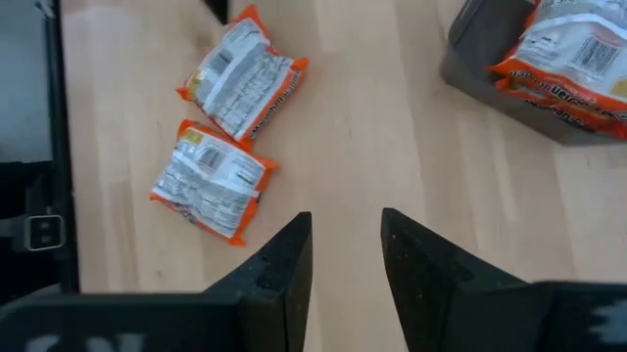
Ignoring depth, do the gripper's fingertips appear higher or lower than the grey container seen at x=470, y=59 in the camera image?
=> lower
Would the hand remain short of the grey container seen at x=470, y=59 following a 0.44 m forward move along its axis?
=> no
